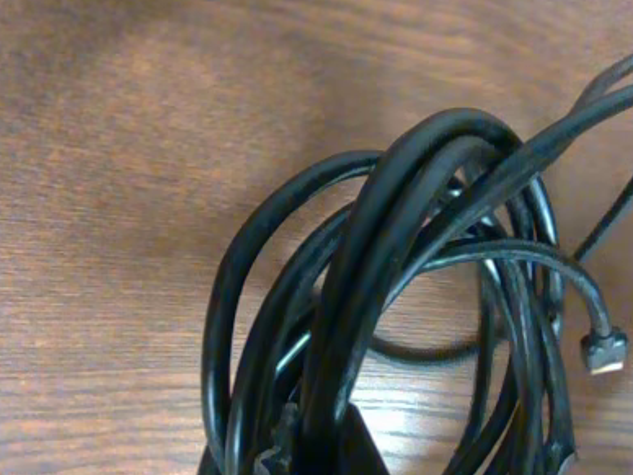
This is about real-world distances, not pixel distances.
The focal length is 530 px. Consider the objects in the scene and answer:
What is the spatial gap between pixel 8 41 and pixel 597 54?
0.231 m

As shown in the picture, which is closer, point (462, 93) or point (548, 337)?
point (548, 337)

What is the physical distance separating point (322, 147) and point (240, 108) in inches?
1.32

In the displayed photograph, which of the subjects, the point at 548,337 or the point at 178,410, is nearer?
the point at 548,337

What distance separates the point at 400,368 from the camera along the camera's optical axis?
226 mm

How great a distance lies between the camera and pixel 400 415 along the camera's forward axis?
22.9cm

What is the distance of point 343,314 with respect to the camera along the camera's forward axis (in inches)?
3.51

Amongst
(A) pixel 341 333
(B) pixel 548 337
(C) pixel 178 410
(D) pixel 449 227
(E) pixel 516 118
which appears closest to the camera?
(A) pixel 341 333

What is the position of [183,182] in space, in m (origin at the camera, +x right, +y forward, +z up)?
(-0.047, 0.190, 0.020)

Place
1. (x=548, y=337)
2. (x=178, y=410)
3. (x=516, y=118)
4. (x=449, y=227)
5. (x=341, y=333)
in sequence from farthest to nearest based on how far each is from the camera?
(x=516, y=118) > (x=178, y=410) > (x=548, y=337) > (x=449, y=227) > (x=341, y=333)

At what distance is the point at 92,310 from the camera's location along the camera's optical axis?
0.187 metres

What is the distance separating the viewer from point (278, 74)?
194mm

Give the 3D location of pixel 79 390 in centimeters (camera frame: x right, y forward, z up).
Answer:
(-8.5, 19.0, -5.5)

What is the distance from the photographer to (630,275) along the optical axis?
0.254 meters

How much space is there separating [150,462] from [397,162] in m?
0.162

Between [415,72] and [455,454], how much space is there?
0.516ft

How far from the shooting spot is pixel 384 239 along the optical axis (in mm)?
94

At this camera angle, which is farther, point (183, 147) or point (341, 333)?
point (183, 147)

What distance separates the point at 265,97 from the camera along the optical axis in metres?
0.194

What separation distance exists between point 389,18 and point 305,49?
0.036 m

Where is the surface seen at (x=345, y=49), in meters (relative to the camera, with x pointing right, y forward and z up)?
(0.011, 0.199, 0.070)

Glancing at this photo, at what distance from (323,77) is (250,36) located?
1.19 inches

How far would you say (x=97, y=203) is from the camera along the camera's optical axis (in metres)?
0.183
